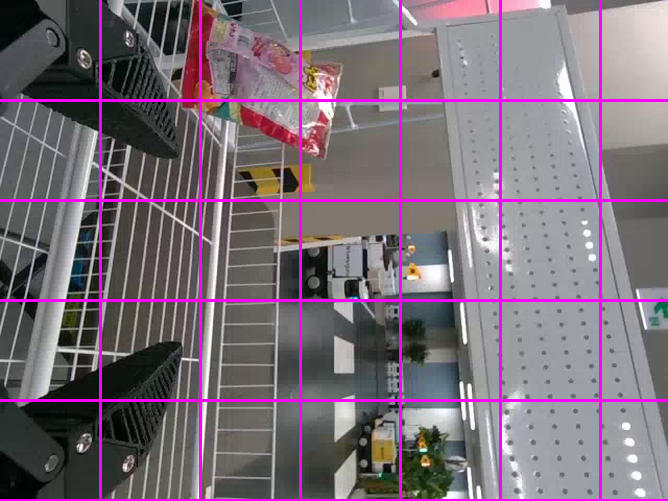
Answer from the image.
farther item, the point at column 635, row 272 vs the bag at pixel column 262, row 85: point at column 635, row 272
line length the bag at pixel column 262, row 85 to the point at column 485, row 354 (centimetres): 45
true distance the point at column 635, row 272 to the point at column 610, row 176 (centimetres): 83
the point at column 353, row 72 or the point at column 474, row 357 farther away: point at column 353, row 72
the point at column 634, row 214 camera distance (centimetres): 214
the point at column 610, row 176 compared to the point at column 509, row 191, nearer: point at column 509, row 191
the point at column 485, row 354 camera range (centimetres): 49
